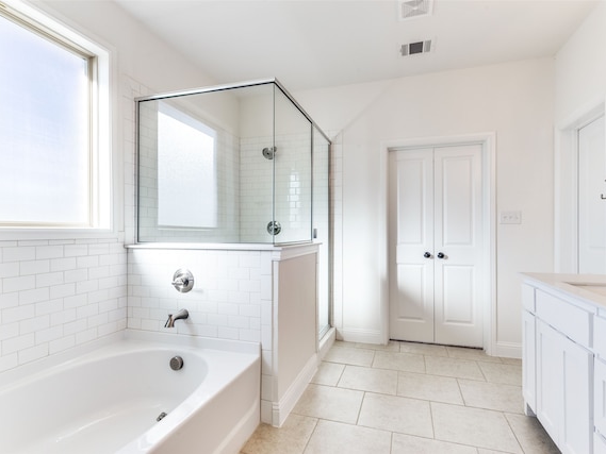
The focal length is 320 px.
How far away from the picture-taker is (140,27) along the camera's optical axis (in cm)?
226

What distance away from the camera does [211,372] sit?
1650 millimetres

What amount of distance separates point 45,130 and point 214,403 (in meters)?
1.69

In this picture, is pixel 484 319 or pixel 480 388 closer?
pixel 480 388

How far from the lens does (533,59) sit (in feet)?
9.00

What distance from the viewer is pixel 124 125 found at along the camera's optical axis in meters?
2.10

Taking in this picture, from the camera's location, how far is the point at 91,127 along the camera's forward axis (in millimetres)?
1976

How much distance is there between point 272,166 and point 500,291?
2291mm

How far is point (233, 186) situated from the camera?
2.51 metres

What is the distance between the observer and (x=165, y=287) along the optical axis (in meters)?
2.05

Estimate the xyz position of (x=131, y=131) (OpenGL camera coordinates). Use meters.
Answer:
(-1.15, 0.65, -2.15)

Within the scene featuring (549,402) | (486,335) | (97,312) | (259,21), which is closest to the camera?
(549,402)

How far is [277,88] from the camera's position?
2.04 metres

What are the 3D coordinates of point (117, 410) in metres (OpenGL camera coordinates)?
(-1.02, -1.01, -1.75)

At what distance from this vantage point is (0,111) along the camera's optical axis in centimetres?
154

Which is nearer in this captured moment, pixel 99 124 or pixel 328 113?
pixel 99 124

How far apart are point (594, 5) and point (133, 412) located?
378 centimetres

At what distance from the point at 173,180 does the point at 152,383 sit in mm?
1357

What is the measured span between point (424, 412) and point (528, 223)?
1.86 meters

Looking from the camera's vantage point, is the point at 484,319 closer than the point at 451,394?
No

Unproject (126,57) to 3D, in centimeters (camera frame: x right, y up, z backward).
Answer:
(-118, 113, -213)

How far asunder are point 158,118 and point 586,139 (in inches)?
125

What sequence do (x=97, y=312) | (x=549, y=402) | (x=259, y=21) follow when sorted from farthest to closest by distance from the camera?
(x=259, y=21), (x=97, y=312), (x=549, y=402)
